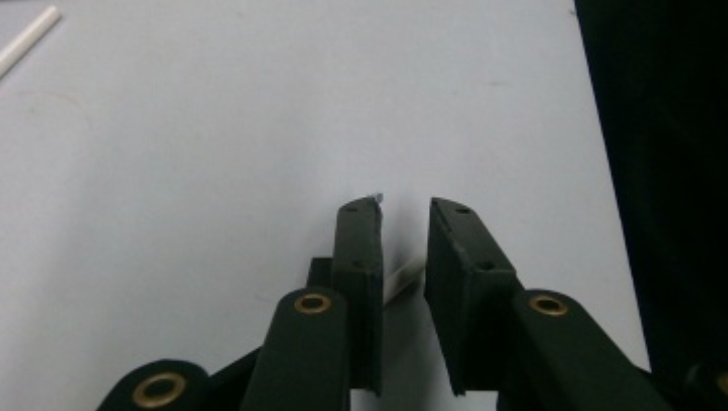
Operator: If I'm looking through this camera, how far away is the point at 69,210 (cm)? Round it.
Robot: Approximately 12 centimeters.
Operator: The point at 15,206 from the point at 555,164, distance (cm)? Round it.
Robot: About 15 centimeters.
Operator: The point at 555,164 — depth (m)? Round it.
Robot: Estimated at 0.13 meters.
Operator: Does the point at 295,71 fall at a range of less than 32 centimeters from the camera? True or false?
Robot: true
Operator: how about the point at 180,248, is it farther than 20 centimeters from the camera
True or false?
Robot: false
